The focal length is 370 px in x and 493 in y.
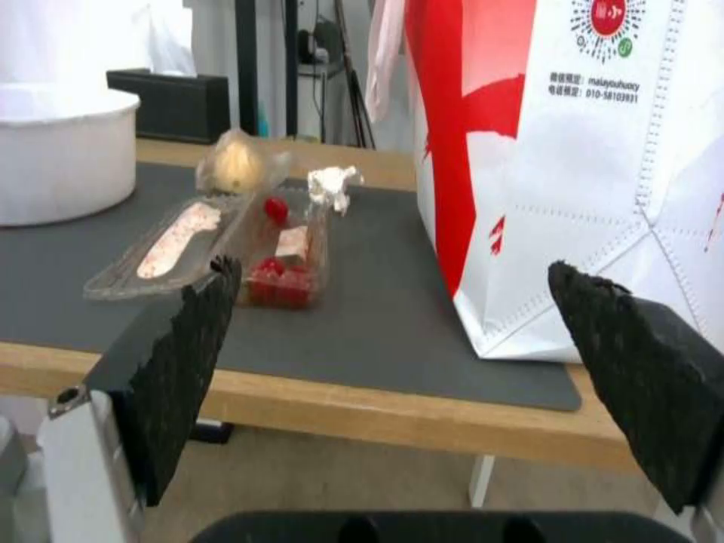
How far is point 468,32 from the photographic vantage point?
0.266 meters

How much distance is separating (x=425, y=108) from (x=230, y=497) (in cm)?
108.8

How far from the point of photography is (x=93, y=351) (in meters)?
0.272

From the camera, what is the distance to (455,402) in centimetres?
27.2

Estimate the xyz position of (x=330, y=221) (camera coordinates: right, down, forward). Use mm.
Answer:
(-44, -52, 500)

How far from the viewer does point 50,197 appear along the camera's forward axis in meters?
0.401

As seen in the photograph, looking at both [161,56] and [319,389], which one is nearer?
[319,389]

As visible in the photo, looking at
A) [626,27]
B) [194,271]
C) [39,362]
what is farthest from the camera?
[194,271]

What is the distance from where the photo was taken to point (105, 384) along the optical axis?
70 millimetres

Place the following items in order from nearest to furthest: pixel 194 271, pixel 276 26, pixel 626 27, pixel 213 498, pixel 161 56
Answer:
pixel 626 27 → pixel 194 271 → pixel 161 56 → pixel 213 498 → pixel 276 26

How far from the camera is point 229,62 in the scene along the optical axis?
3.471ft

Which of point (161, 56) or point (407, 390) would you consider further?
point (161, 56)

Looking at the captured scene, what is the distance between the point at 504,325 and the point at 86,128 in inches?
17.96

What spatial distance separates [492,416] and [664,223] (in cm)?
16.1

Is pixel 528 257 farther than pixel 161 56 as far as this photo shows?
No

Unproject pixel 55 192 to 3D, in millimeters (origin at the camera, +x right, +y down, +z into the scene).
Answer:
(-339, -66, 401)

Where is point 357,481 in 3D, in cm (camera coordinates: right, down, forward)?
(-1.9, 50.3, 117.8)

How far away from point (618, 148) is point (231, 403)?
0.301 m

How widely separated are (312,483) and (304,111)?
130.9 cm

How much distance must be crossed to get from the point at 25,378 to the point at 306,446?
1.067m

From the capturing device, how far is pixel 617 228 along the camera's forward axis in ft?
0.860

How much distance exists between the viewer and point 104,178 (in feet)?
1.438

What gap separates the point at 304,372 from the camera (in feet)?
0.912
